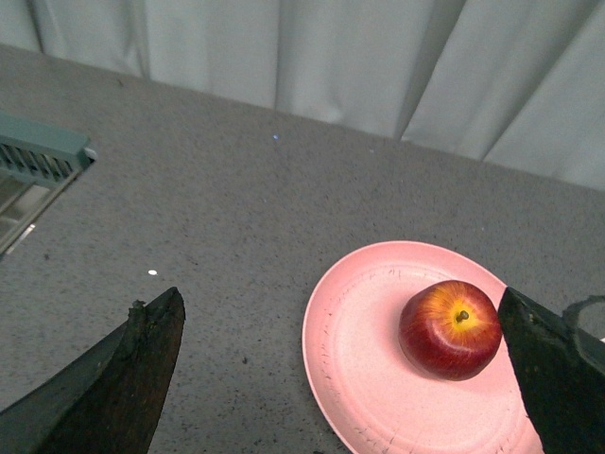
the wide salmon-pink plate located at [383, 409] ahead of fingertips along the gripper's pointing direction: 4.6 inches
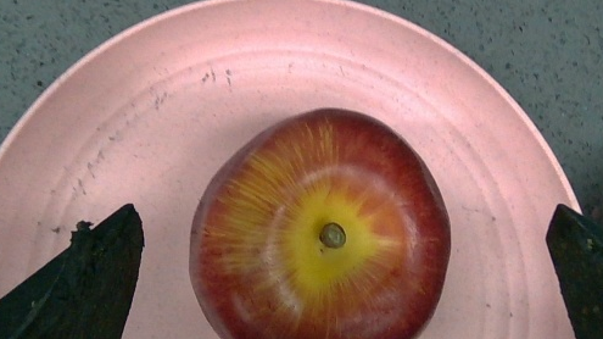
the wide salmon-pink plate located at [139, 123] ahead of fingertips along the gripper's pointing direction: 3.7 inches
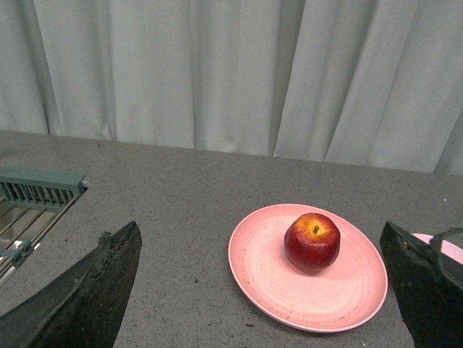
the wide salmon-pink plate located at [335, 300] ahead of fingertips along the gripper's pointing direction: 7.0 inches
